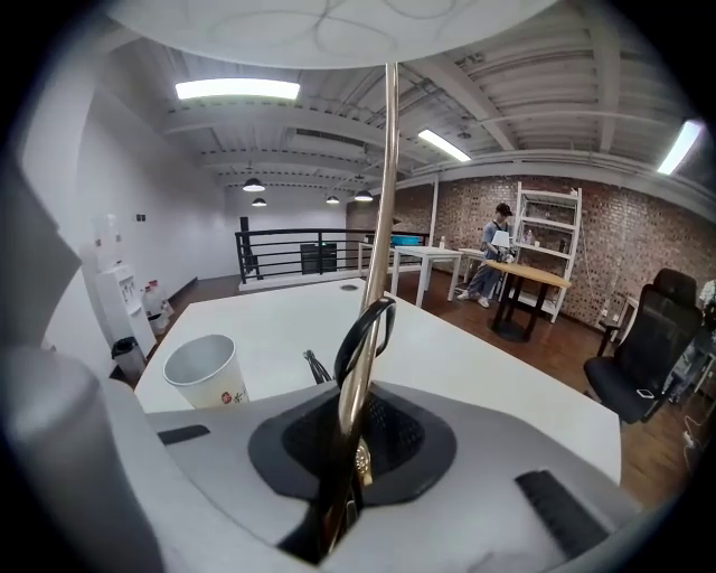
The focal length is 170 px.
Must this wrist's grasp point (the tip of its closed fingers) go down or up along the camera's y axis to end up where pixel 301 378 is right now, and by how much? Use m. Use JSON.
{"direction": "down", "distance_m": 0.083}

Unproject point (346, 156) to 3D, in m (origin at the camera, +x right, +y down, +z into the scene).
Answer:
(-0.302, -2.957, 3.160)

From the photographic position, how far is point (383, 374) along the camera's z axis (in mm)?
241

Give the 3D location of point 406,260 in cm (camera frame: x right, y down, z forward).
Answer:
(131.6, -82.6, 461.4)

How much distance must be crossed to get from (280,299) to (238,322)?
0.149m

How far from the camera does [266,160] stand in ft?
10.084

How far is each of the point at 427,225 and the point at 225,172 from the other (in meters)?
5.915

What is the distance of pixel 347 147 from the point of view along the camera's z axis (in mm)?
2754

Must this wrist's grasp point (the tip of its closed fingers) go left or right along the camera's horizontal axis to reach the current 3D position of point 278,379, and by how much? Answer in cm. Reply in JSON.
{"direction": "left", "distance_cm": 11.9}

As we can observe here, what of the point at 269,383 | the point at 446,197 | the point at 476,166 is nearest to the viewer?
the point at 269,383

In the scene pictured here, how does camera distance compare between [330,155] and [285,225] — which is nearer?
[330,155]

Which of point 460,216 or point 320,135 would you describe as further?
point 460,216

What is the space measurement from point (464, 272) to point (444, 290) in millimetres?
1204

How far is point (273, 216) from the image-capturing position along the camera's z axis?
484.9 centimetres

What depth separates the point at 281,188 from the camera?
476.0cm

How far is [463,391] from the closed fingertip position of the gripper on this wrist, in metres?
0.204

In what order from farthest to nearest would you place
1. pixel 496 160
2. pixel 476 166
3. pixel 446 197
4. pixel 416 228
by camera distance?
pixel 416 228 > pixel 446 197 > pixel 476 166 > pixel 496 160

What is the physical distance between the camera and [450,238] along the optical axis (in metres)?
3.824

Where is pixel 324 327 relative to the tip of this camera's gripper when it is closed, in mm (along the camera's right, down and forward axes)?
(-71, 31, 259)

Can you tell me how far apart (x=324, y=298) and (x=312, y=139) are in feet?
11.149

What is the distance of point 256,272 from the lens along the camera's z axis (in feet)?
11.357

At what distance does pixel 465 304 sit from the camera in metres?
2.337

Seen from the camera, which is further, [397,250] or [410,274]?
[410,274]

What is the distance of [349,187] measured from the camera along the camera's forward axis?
5.419 metres

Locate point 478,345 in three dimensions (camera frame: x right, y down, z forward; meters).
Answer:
(0.242, 0.114, 0.295)

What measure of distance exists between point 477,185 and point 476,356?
4313 millimetres

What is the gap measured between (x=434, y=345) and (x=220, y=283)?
4.391 meters
